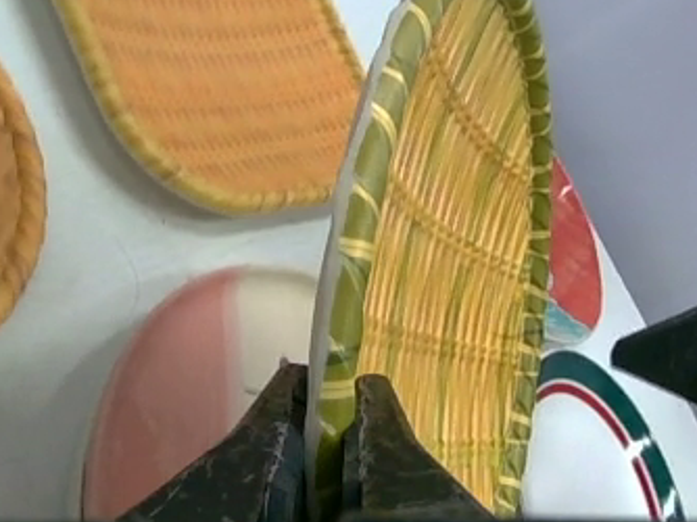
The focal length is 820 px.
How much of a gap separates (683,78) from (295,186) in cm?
47.0

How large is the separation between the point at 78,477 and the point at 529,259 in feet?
0.56

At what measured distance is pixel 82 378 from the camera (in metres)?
0.30

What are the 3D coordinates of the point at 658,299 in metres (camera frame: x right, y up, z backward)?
(0.297, -0.037, -0.776)

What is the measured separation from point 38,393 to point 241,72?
21.9 cm

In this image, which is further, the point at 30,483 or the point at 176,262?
the point at 176,262

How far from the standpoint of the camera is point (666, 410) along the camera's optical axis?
0.68m

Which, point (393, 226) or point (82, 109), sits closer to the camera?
point (393, 226)

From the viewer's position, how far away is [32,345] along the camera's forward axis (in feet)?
0.97

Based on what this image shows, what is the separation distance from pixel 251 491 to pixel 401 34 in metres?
0.07

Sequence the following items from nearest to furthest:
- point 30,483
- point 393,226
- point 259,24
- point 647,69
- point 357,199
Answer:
point 357,199, point 393,226, point 30,483, point 259,24, point 647,69

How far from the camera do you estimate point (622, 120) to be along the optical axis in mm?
761

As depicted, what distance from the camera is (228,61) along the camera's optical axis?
0.44m

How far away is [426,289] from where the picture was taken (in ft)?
0.64

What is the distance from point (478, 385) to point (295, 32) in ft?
1.02

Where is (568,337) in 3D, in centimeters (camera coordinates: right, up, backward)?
(14.9, -5.2, -54.9)

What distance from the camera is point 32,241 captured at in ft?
0.93

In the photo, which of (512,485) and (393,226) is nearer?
(393,226)

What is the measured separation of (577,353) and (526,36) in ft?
1.25

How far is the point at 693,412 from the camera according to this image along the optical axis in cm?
74.8

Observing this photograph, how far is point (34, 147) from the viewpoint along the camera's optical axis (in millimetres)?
301

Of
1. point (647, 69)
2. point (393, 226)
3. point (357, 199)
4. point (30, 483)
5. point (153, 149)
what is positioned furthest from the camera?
point (647, 69)

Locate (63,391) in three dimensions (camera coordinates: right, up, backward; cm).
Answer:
(-10.3, -4.7, -29.6)
